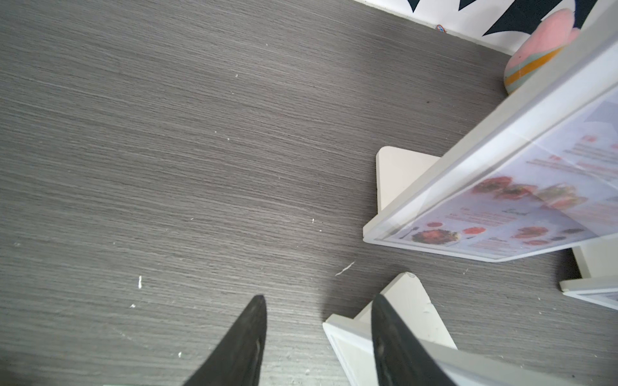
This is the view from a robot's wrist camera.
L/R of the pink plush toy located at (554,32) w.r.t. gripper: Right
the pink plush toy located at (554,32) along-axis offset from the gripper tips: 0.234 m
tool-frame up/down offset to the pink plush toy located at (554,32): Up 0.123 m
